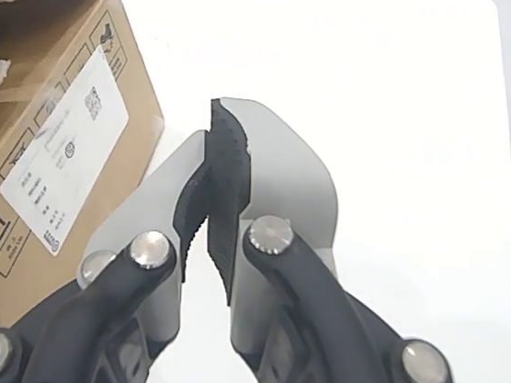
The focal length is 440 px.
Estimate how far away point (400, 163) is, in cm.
36.9
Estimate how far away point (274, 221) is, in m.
0.089
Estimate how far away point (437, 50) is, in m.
0.445
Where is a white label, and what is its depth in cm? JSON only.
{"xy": [51, 182], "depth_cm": 27.7}
